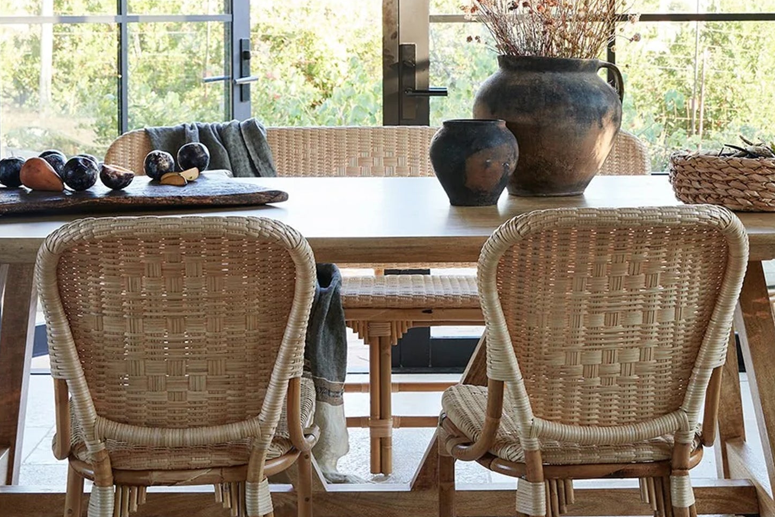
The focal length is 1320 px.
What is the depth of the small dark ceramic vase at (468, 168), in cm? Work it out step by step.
Edges: (429, 158), (518, 158)
Real span ≈ 18.5 cm
Span in the image = 518 − 429 = 89 px
Depth = focal length × real span / span in the image = 1320 × 18.5 / 89 = 274.4 cm
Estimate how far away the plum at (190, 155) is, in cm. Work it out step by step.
Edges: (175, 157), (210, 157)
Real span ≈ 7.8 cm
Span in the image = 210 − 175 = 35 px
Depth = focal length × real span / span in the image = 1320 × 7.8 / 35 = 294.2 cm
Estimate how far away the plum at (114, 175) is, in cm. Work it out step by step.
Edges: (99, 172), (132, 181)
Real span ≈ 7.2 cm
Span in the image = √((132 − 99)² + (181 − 172)²) = 34 px
Depth = focal length × real span / span in the image = 1320 × 7.2 / 34 = 279.5 cm
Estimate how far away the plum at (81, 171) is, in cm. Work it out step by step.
Edges: (61, 173), (99, 173)
Real span ≈ 8.2 cm
Span in the image = 99 − 61 = 38 px
Depth = focal length × real span / span in the image = 1320 × 8.2 / 38 = 284.8 cm
